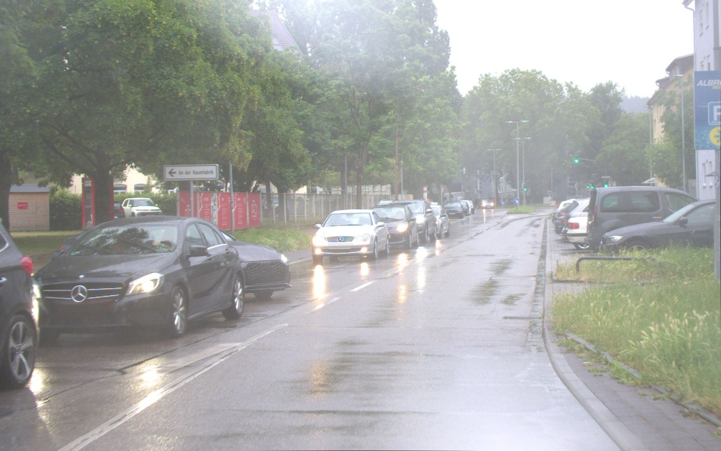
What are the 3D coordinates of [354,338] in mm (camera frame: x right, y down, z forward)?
(-38, 1338, 14821)

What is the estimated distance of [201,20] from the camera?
120 ft

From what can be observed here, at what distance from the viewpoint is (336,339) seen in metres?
14.7

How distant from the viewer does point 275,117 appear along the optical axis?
52.5m

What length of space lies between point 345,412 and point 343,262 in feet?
82.0

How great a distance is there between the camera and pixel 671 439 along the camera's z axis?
824 cm

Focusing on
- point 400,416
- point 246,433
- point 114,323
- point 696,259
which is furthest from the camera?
point 696,259

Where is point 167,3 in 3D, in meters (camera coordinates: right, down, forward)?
(-5.09, -5.75, 34.32)

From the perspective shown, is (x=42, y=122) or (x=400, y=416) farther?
(x=42, y=122)

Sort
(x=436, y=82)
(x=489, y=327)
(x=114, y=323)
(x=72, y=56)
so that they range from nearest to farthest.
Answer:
(x=114, y=323), (x=489, y=327), (x=72, y=56), (x=436, y=82)

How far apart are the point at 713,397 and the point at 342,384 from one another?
330 centimetres

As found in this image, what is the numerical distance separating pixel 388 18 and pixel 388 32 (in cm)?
80

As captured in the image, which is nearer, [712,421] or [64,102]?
[712,421]

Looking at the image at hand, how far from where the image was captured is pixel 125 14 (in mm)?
31004

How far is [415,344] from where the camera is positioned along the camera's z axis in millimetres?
14147

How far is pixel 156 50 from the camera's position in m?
32.2

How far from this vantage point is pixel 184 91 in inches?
1336

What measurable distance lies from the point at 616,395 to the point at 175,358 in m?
5.64

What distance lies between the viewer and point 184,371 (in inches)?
480

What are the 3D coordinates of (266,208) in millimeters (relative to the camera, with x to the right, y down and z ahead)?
(-3929, -536, 54823)

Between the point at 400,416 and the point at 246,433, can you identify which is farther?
the point at 400,416

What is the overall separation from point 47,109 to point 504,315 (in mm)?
16513

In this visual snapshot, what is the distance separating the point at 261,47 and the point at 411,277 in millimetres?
18939
